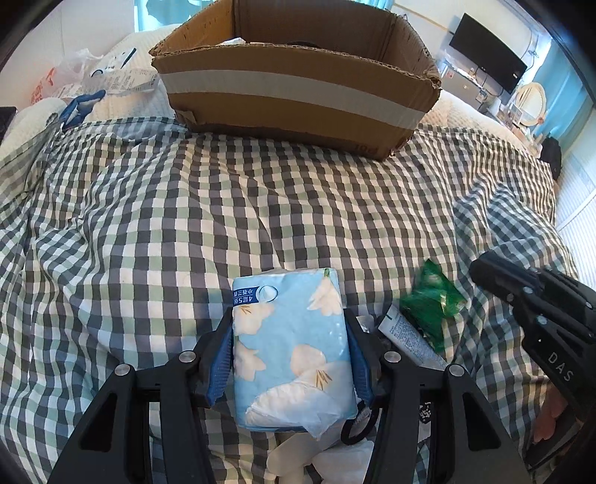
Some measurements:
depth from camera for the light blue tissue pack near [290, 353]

87 mm

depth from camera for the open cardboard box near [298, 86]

162 mm

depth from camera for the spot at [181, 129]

230 mm

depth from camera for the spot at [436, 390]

59 mm

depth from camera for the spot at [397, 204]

222 mm

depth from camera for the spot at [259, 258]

157 mm

